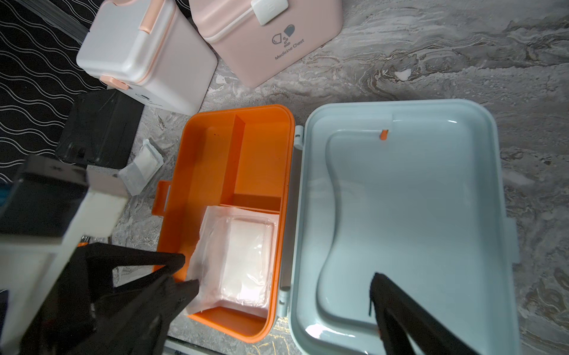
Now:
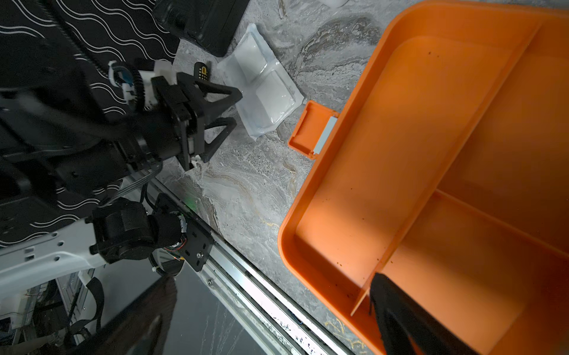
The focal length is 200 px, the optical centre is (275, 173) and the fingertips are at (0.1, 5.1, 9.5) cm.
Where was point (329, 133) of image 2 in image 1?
[169, 196]
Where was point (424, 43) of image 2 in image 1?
[212, 130]
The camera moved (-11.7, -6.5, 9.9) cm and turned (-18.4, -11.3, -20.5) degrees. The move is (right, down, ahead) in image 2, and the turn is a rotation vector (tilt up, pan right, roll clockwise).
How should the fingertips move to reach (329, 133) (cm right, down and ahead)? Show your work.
Match in image 1: (169, 196)
Lens distortion: small
With the camera's turn undone = (169, 196) rotated by (18.4, 11.3, 20.5) degrees = (222, 102)
Parallax in x = 222 - 329 = -107 px
Pixels from centre = 222 - 275 = -53 px
Depth = (focal length * move right - pixels from centre * move ahead) / parallax = (200 * (-11.7) - (-53) * 9.9) / (-107) = (-2340 - (-524.7)) / (-107) = -1815.3 / (-107) = 17.0 cm
Right of the camera: about 4.6 cm
Down from the camera: about -3.2 cm
Offset = (right, down, depth) - fingertips = (4.6, -3.2, 17.0) - (0.1, 5.1, 9.5) = (4.5, -8.3, 7.5) cm
Between the fingers? no
